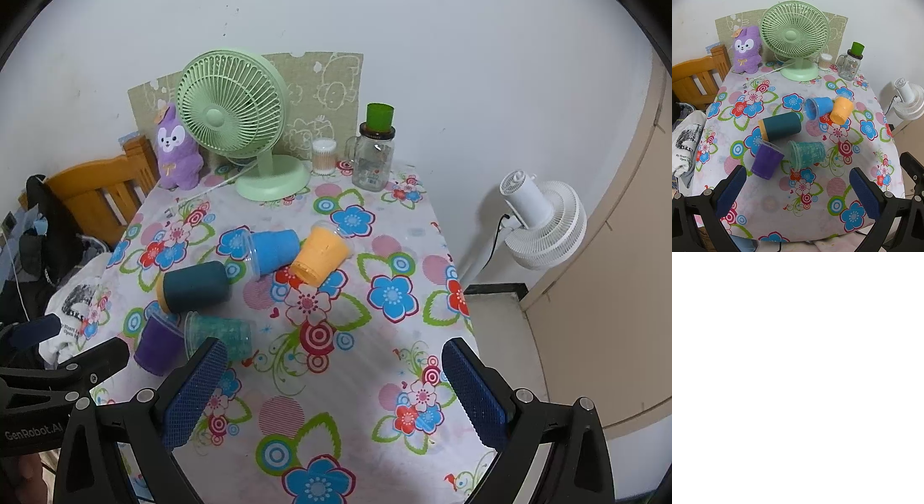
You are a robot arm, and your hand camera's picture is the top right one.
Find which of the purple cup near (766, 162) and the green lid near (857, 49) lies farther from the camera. The green lid
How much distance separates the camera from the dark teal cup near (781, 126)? Around 32.1 cm
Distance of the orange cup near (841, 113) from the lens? Around 35.3 cm
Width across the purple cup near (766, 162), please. Around 5.6 cm
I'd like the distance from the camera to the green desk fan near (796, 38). Around 28.8 cm
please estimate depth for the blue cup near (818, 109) Around 34.2 cm
